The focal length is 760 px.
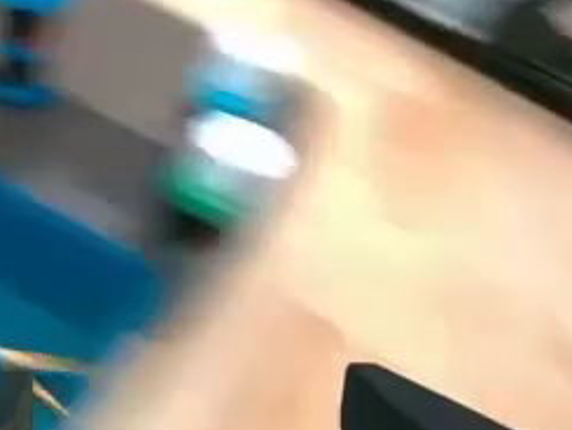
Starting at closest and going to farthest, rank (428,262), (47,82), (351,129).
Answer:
(47,82), (428,262), (351,129)

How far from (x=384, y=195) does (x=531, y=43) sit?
20.3 cm

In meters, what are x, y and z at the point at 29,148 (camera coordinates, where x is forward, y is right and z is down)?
(0.397, -0.139, -0.037)

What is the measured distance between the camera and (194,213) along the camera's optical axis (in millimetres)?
326

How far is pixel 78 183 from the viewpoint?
395 mm

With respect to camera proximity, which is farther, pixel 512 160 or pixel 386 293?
pixel 512 160

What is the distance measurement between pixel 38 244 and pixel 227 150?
3.55 inches

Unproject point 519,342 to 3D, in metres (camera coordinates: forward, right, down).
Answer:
(0.450, 0.124, 0.071)

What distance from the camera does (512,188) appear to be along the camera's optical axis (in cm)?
53.3

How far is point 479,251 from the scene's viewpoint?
48.5 centimetres

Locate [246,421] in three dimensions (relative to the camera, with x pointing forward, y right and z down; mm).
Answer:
(351, -19, 96)

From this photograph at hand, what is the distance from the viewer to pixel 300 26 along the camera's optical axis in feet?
1.845

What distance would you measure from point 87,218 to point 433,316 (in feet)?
0.641

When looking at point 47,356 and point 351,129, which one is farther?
point 351,129

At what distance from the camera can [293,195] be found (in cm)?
45.5

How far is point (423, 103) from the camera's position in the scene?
556mm

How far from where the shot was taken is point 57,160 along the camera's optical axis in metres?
0.399

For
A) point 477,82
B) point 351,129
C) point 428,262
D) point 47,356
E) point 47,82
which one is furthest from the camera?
point 477,82

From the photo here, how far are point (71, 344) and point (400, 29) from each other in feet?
1.241

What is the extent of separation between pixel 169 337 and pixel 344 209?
14.8cm

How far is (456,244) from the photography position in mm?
481

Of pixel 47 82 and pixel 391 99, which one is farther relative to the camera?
pixel 391 99

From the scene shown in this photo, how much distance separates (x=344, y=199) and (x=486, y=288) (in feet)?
0.309
